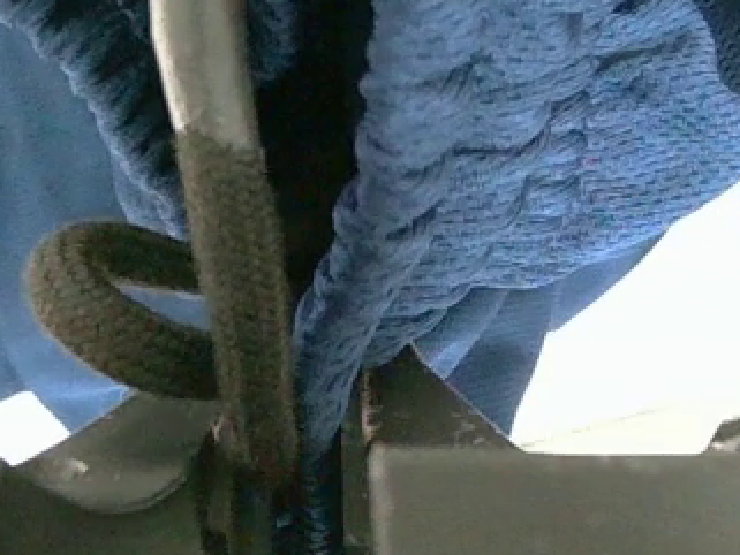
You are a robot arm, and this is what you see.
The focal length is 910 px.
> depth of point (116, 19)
Roughly 11 cm
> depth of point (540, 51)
Roughly 9 cm
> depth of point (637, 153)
Roughly 11 cm
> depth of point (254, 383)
Roughly 9 cm
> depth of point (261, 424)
Roughly 9 cm
